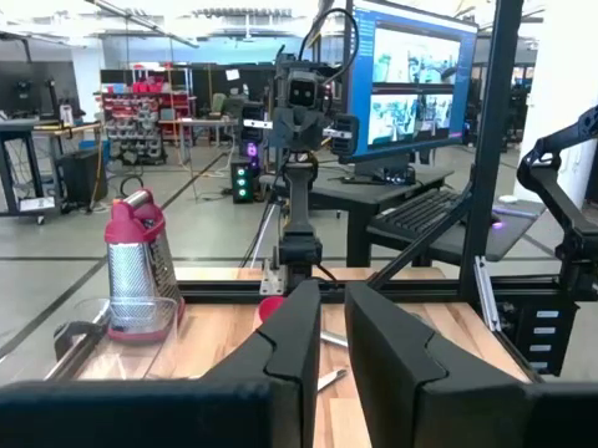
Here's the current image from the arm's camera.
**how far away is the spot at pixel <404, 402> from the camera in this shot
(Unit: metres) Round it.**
Close to 0.06 m.

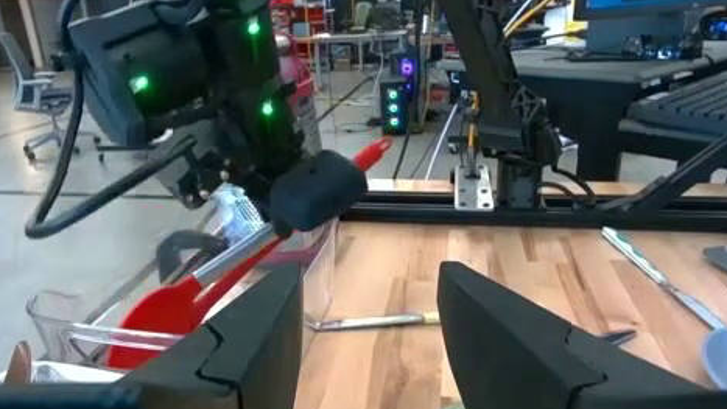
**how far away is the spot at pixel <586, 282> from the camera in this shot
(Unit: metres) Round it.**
Close to 0.54 m.

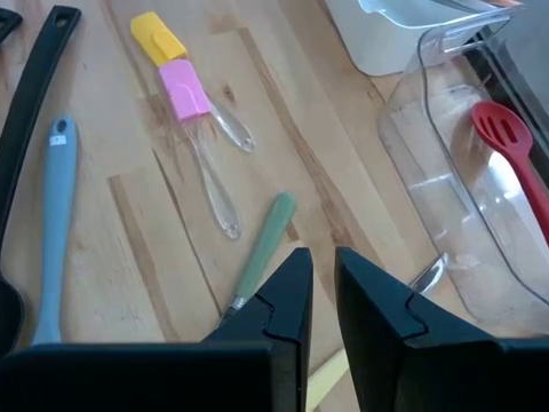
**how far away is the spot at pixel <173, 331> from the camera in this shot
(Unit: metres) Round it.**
Close to 0.29 m.

